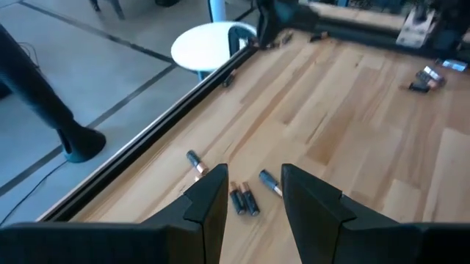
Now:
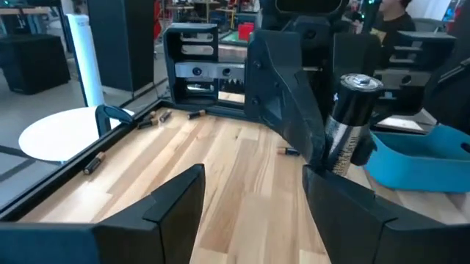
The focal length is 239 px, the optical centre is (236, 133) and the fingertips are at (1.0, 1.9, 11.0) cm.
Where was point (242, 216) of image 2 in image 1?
[346, 140]
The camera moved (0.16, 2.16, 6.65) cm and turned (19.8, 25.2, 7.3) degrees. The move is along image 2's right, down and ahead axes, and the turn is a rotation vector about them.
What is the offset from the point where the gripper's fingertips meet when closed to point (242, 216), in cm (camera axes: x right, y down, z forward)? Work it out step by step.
In image 1: (346, 140)
Lens distortion: small
Corrected for the turn = (346, 140) rotated by (-19.8, -25.2, -7.3) degrees = (242, 216)
Shift in x = 242 - 242 = 0 px, too small to triangulate
Depth by eye: about 34.4 cm
Right of the camera = (x - centre x) * depth / focal length = (242 - 236) * 34.4 / 239 = 0.9 cm
Down from the camera = (y - centre y) * depth / focal length = (216 - 133) * 34.4 / 239 = 11.9 cm
From the fingertips = (right, down, depth) - fingertips = (0.9, 11.9, 34.4) - (1.0, 1.9, 11.0) = (-0.1, 10.0, 23.4) cm
Is that point where the fingertips would close? no
